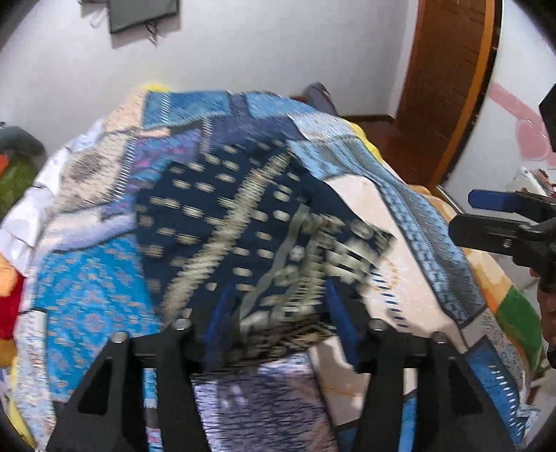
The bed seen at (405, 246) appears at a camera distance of 27.4 cm.
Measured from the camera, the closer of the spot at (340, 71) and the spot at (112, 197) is the spot at (112, 197).
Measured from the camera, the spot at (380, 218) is 30.4 cm away.
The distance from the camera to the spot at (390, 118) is 191.1 cm.
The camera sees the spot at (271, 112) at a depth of 56.3 cm.
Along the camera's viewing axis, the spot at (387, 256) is 27.1 cm out.
